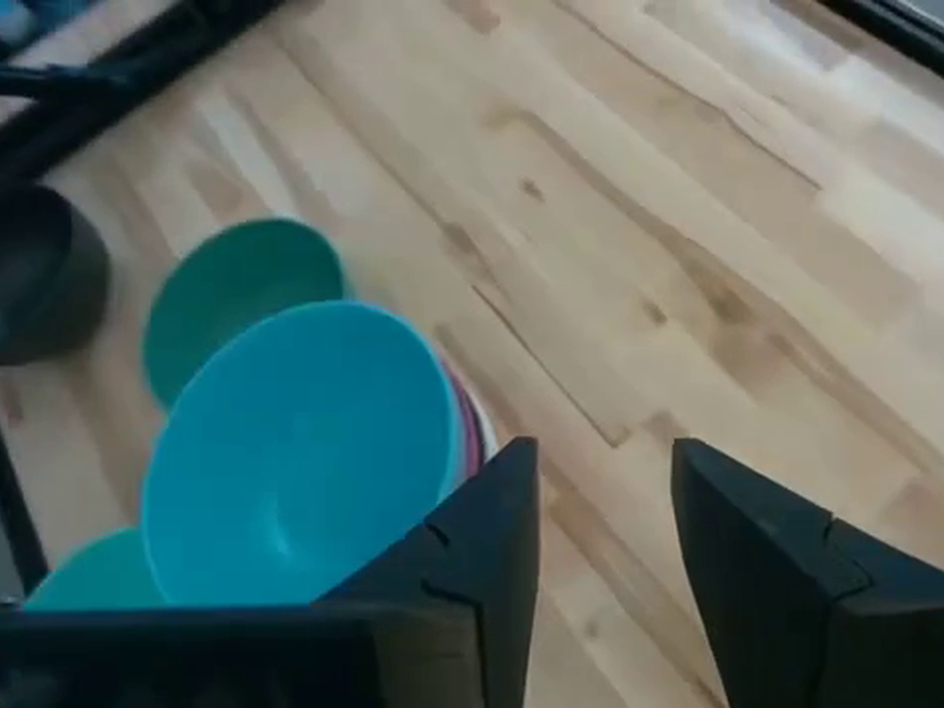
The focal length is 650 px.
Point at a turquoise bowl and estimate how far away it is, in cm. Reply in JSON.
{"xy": [266, 268], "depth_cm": 47.1}
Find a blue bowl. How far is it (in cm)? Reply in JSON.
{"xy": [310, 455], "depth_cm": 32.7}
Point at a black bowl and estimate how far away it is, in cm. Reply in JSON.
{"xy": [22, 280], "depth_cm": 52.6}
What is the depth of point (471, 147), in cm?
53.0
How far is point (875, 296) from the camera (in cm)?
41.8
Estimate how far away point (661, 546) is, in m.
0.386
